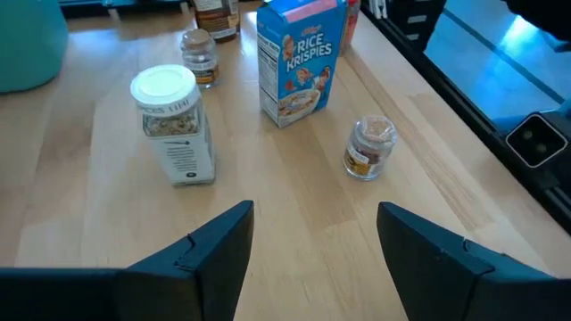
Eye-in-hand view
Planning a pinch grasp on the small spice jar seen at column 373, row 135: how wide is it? around 3.8 cm
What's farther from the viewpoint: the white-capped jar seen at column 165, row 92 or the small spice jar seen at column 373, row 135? the small spice jar
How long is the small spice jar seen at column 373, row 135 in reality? around 6.4 cm
